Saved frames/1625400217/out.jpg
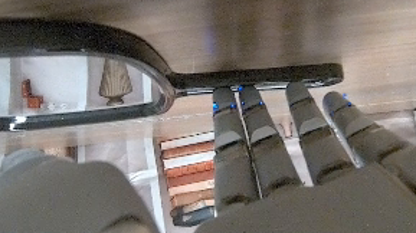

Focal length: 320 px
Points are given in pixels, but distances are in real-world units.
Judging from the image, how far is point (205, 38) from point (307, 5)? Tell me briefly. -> About 1.6 inches apart.
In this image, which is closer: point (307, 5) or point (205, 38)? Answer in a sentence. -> That's point (307, 5).
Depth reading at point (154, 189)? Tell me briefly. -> 26.3 inches.
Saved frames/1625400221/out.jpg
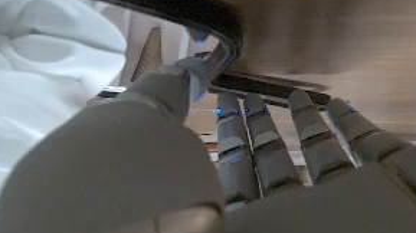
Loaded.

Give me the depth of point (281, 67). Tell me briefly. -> Estimated at 7.3 inches.
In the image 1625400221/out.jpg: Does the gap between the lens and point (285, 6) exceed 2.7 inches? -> yes
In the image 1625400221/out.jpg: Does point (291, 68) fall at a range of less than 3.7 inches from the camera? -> no
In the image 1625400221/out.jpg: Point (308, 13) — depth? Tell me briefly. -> Depth: 4.7 inches.
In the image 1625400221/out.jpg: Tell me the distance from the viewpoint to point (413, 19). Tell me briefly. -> Estimated at 4.6 inches.
